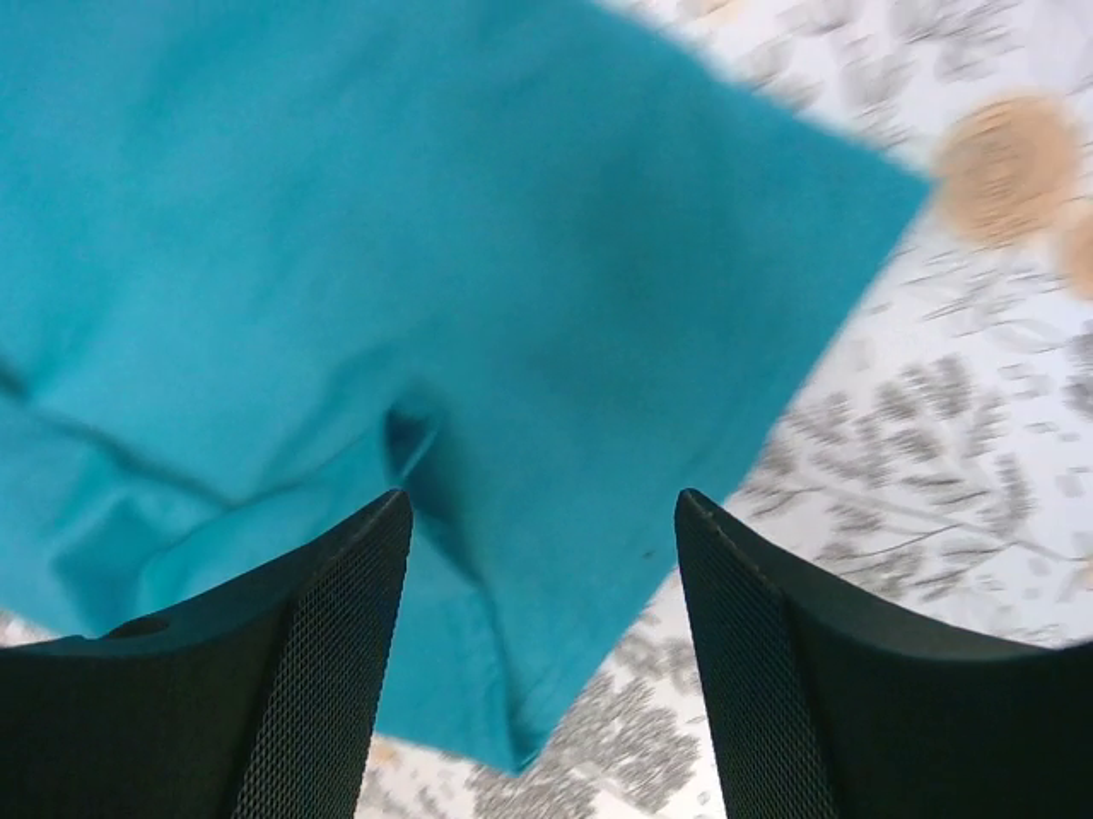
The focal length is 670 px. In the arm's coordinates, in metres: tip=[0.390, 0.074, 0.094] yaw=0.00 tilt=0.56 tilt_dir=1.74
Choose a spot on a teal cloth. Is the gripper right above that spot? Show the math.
Teal cloth: pixel (472, 255)
Going straight down, the gripper lands at: (568, 398)
Offset right in the image ≈ -0.031 m
Offset up in the image ≈ 0.047 m
Image right, in the arm's axes = (cos(yaw), sin(yaw)) = (cos(0.00), sin(0.00)) = (1.000, 0.000)
Image up, in the arm's axes = (-sin(yaw), cos(yaw)) = (0.000, 1.000)
Move = offset right × image right + offset up × image up = -0.031 × (1.000, 0.000) + 0.047 × (0.000, 1.000) = (-0.031, 0.047) m
Goal = tip + move = (0.390, 0.074) + (-0.031, 0.047) = (0.359, 0.121) m
Distance to move = √((-0.031)² + 0.047²) = 0.056 m
Lined up (within 0.02 m)? 0.056 ≥ 0.02, so no
